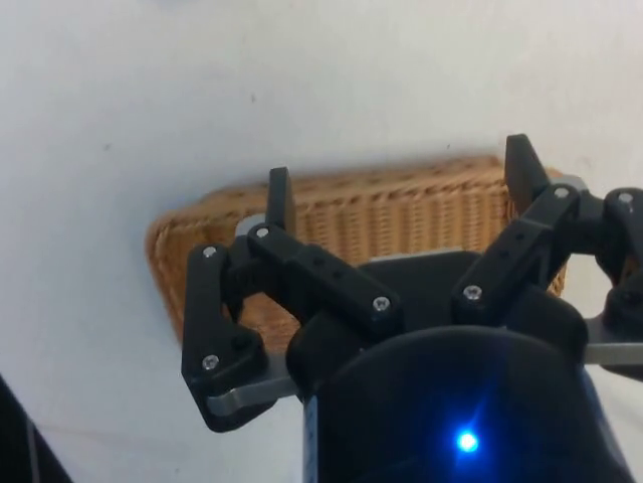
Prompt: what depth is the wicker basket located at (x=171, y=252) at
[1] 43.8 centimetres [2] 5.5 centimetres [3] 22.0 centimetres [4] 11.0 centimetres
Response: 1

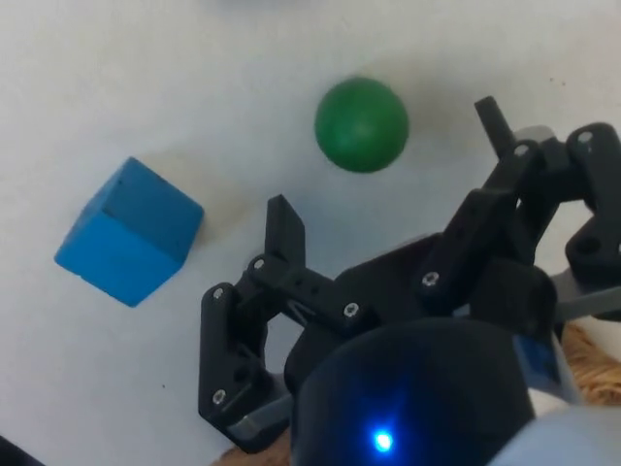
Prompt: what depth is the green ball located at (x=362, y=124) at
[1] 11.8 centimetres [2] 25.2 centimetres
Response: 2

